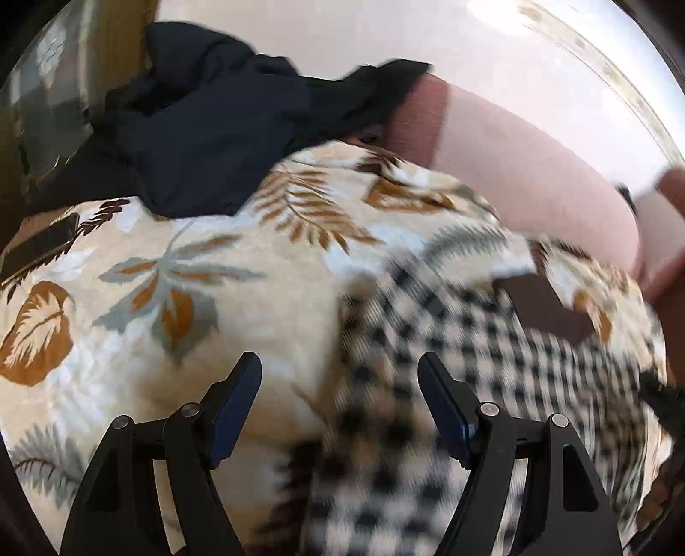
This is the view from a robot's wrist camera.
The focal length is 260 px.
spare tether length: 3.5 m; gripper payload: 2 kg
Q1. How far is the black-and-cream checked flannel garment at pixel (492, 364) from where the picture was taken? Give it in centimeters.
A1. It's about 17.5 cm away.

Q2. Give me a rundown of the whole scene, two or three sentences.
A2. A cream fabric printed with brown, orange and grey-green leaves is spread over a surface, with a black-and-white checked cloth lying on it at the right and a black cloth bunched at the back left. A dark phone-like object sits at the left edge, and pink padded shapes are behind the fabric. Two black gripper fingers reach in from the bottom.

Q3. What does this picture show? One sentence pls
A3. A two-fingered black gripper is over a leaf-print fabric with a checked cloth and a black cloth lying on it.

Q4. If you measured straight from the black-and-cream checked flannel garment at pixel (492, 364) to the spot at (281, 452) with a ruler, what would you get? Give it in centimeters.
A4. approx 16.6 cm

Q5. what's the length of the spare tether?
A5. 3.5 m

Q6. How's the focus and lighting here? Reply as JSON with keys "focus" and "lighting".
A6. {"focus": "soft, with visible blur on the checked cloth", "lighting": "fairly bright, with a bright pale area at the top right"}

